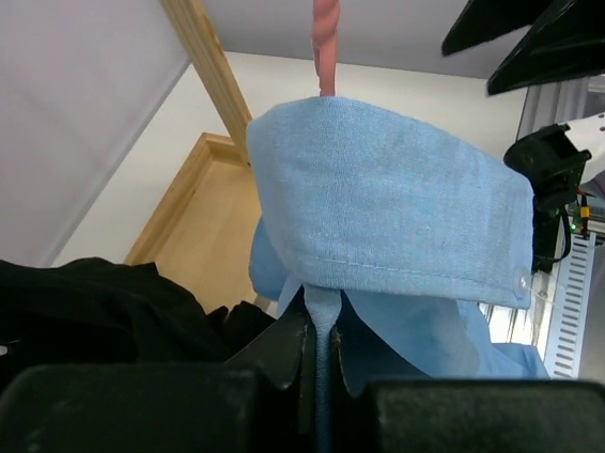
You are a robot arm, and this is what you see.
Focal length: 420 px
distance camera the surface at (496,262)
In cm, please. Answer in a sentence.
The surface at (496,262) appears at a camera distance of 12.6 cm.
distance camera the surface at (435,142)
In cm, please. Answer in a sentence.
The surface at (435,142) appears at a camera distance of 10.6 cm.
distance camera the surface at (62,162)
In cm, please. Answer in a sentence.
The surface at (62,162) appears at a camera distance of 77.6 cm.
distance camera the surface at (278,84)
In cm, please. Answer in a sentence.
The surface at (278,84) appears at a camera distance of 86.8 cm.
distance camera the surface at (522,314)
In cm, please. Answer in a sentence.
The surface at (522,314) appears at a camera distance of 53.3 cm.
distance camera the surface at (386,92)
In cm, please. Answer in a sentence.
The surface at (386,92) appears at a camera distance of 78.9 cm.
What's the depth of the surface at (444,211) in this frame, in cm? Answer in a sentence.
The range from the camera to the surface at (444,211) is 11.0 cm.
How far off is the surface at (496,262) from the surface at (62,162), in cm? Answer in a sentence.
Measured point to point, the surface at (62,162) and the surface at (496,262) are 82.8 cm apart.
